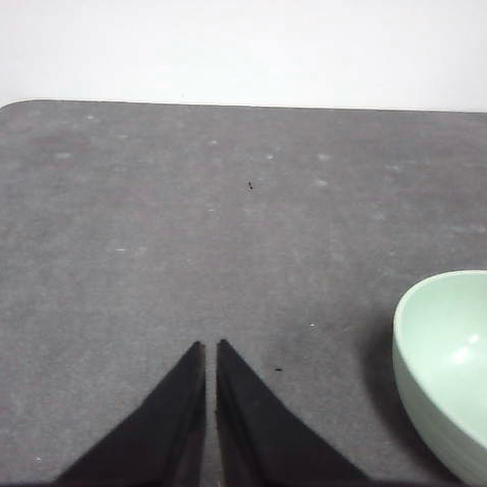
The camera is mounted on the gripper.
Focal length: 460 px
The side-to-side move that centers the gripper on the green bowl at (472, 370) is 155 mm to the right.
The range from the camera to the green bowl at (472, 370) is 277 mm.
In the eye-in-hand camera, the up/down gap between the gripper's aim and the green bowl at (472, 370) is 97 mm down.
